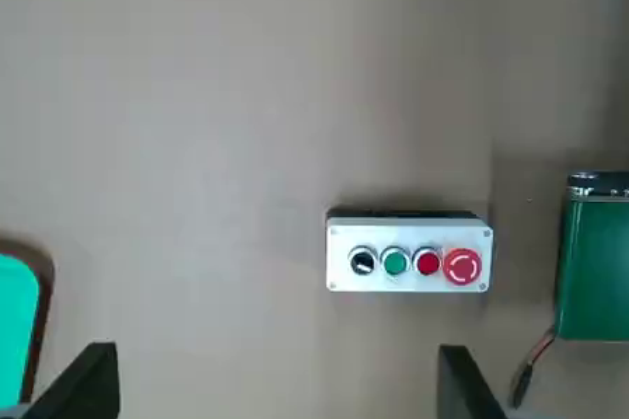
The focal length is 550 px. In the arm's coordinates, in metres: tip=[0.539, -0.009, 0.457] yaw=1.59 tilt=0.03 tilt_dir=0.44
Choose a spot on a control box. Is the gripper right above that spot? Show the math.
Control box: at (408, 250)
Spot straight below the gripper: (304, 158)
Error right in the image ≈ 0.105 m
Error up in the image ≈ -0.087 m
Image right, in the arm's axes = (cos(yaw), sin(yaw)) = (cos(1.59), sin(1.59)) = (-0.019, 1.000)
Image up, in the arm's axes = (-sin(yaw), cos(yaw)) = (-1.000, -0.019)
Move = error right × image right + error up × image up = 0.105 × (-0.019, 1.000) + (-0.087) × (-1.000, -0.019) = (0.085, 0.107) m
Target = tip + move = (0.539, -0.009) + (0.085, 0.107) = (0.624, 0.098) m
Distance to move = √(0.085² + 0.107²) = 0.137 m
Lined up (within 0.02 m)? 0.137 ≥ 0.02, so no
